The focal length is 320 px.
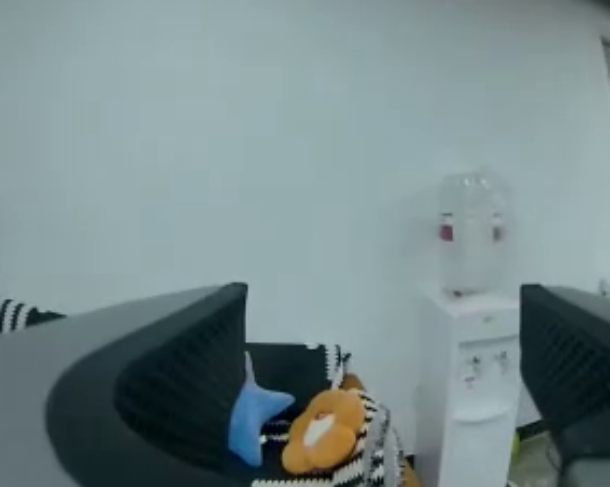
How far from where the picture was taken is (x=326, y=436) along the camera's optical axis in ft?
2.93

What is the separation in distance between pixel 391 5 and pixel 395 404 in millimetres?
1754

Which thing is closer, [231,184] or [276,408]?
[276,408]

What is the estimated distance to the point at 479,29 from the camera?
1194mm

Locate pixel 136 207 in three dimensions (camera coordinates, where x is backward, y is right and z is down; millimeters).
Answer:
(-1207, -624, -103)

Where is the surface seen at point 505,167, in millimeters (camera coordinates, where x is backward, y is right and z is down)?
(-1269, 904, -307)

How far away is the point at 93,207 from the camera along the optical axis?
1195mm

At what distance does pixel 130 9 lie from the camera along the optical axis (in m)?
1.12

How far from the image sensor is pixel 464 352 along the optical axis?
3.387 feet

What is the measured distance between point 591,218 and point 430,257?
3.256ft

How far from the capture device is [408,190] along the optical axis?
49.40 inches

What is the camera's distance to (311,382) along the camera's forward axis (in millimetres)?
1194

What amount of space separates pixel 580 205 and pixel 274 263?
1.52 metres

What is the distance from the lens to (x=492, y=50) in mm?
1211

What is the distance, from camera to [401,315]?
1.30m

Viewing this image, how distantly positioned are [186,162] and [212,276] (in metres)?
0.42

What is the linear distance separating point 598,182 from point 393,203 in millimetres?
1233

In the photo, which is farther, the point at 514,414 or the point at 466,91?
the point at 466,91

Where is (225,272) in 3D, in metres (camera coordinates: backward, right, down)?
(-1.248, -0.289, 0.110)

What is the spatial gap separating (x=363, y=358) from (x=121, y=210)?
1.06m
